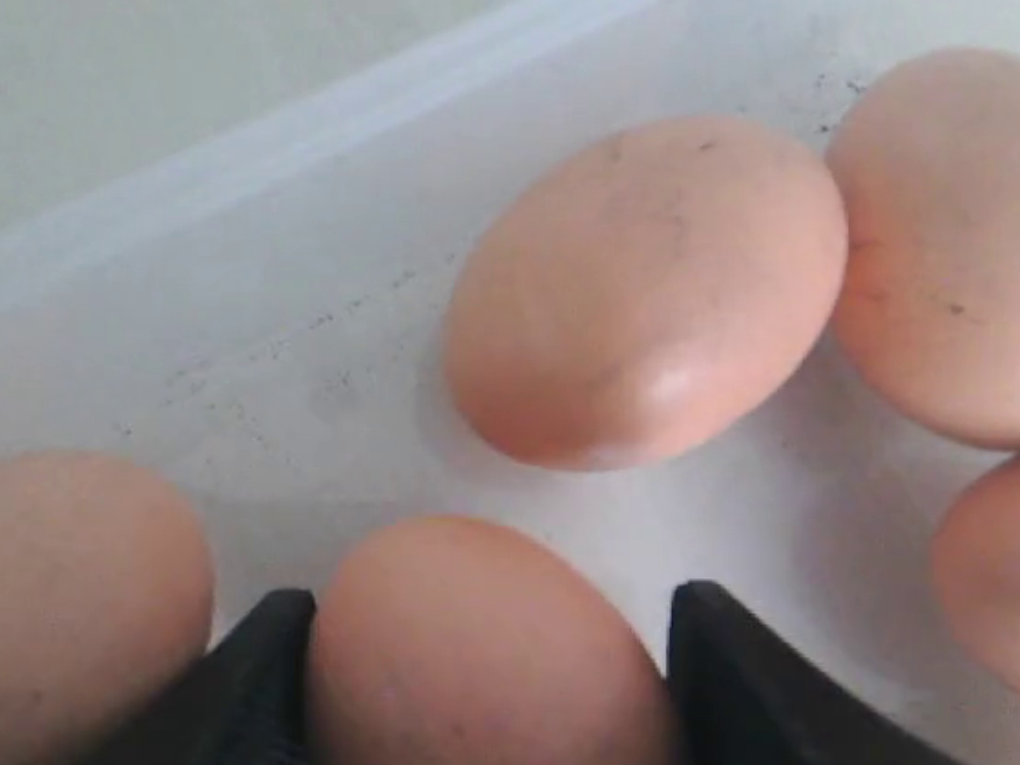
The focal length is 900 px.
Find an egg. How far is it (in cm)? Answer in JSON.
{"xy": [655, 283], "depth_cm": 10.4}
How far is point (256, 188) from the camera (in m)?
0.143
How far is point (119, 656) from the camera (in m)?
0.091
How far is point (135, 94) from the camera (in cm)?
14.2
